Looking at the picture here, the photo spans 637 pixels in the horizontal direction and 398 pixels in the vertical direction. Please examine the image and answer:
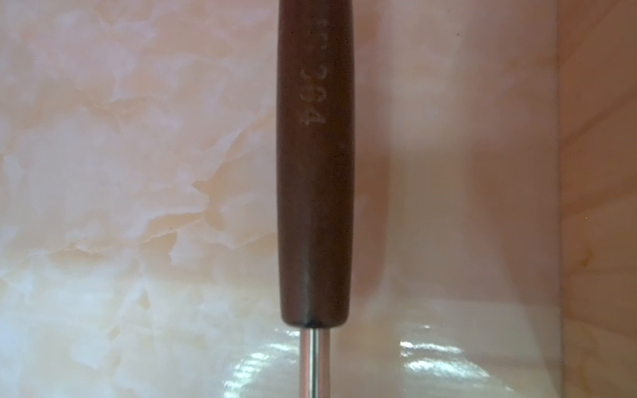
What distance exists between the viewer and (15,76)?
151 millimetres

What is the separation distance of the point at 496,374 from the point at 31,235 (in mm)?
166

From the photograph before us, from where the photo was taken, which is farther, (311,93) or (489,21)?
(489,21)

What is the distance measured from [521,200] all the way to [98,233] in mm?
145

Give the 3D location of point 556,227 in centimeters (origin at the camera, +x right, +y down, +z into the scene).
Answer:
(7.3, 0.8, 11.4)

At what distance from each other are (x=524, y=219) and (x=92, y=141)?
0.510 ft

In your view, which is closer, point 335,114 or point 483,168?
point 335,114

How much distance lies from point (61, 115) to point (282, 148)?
10.9 cm

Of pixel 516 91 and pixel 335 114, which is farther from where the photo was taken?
pixel 516 91

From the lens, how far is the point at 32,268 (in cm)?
13.1

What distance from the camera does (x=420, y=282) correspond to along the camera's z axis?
114 mm

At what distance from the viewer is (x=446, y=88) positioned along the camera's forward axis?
128 millimetres

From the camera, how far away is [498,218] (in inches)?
4.58

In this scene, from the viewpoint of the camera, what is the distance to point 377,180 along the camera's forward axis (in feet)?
0.41

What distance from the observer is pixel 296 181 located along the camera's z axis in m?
0.09

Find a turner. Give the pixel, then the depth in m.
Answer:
(314,136), 0.087 m

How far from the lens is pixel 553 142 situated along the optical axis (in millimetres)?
120

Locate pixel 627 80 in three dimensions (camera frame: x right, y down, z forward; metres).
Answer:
(0.074, -0.026, 0.091)
